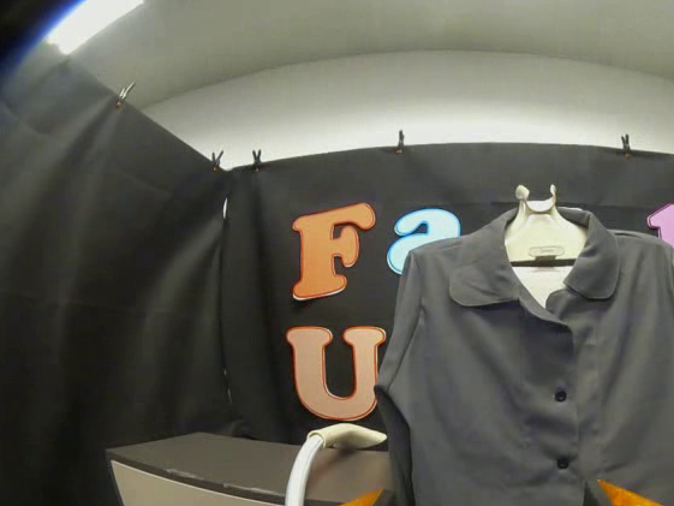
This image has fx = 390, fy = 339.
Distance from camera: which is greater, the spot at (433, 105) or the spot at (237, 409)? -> the spot at (433, 105)
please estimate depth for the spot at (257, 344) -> 1.28m
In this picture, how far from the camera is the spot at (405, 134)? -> 1.43m
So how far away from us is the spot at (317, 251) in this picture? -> 1.30m
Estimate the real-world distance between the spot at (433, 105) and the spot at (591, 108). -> 0.85m
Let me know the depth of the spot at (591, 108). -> 1.69m
